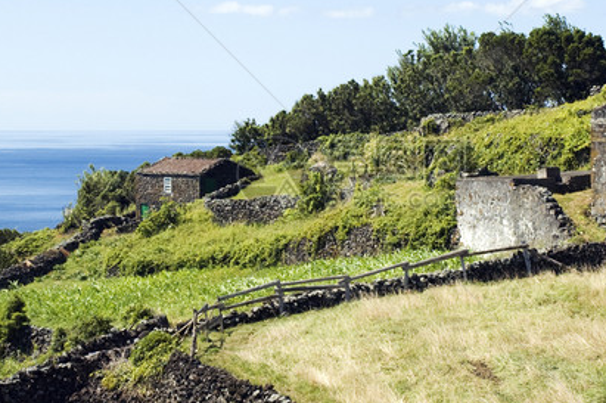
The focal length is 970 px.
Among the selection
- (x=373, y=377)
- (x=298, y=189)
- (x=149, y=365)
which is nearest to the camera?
(x=373, y=377)

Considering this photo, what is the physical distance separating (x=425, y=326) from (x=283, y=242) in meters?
26.5

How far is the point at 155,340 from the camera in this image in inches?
917

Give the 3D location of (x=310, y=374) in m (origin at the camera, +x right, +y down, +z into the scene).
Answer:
(0.15, 3.33, 18.80)

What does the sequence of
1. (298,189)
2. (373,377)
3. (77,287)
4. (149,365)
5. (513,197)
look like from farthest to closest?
1. (298,189)
2. (77,287)
3. (513,197)
4. (149,365)
5. (373,377)

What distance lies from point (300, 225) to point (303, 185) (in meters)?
8.91

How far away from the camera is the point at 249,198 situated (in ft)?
188

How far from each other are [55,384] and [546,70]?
53340mm

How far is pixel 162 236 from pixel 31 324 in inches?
629

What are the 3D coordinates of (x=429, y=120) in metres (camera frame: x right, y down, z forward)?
(9.01, -5.75, 68.06)

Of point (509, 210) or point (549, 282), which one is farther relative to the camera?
point (509, 210)

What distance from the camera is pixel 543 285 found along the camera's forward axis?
2380cm

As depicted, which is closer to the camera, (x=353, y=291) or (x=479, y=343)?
(x=479, y=343)

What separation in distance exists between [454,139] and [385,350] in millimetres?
41093

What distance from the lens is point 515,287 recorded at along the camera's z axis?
2426 centimetres

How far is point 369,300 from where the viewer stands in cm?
2446

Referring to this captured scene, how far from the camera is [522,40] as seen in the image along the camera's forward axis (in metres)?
75.2

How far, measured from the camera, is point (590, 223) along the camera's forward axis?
38.1 metres

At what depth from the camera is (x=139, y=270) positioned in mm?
50836

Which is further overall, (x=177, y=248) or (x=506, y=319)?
(x=177, y=248)

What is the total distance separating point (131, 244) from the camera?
56131 millimetres

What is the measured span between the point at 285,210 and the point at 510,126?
14.7 meters

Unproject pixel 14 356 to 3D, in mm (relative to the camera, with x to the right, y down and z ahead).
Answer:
(-11047, 5922, 37821)
